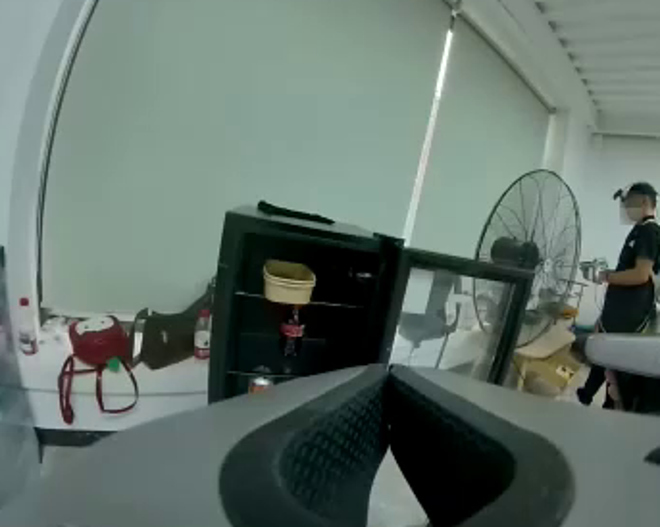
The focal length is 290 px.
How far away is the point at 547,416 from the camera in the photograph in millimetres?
62

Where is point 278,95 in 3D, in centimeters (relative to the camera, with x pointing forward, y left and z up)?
(114.3, 24.8, 72.1)

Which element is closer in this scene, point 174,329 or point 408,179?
point 174,329

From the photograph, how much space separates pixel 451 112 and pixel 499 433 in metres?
1.968

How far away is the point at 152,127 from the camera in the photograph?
3.228ft

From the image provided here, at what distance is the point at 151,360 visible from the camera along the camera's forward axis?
1033 mm

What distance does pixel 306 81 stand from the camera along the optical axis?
1.172 m

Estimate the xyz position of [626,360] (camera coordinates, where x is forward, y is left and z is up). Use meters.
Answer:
(0.155, -0.224, -0.087)

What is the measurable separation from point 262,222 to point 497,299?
0.595 m

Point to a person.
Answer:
(634,283)

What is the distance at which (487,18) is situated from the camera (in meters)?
1.384

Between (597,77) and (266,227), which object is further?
(597,77)

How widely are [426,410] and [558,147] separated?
3.272 m

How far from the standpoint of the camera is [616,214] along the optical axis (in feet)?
7.466

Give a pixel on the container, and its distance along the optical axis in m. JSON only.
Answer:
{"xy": [289, 283], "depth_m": 0.638}

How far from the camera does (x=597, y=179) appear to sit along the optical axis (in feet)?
8.061

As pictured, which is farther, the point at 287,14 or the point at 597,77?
the point at 597,77

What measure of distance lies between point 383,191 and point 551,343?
152.6 centimetres

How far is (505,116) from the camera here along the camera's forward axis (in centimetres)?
184.4
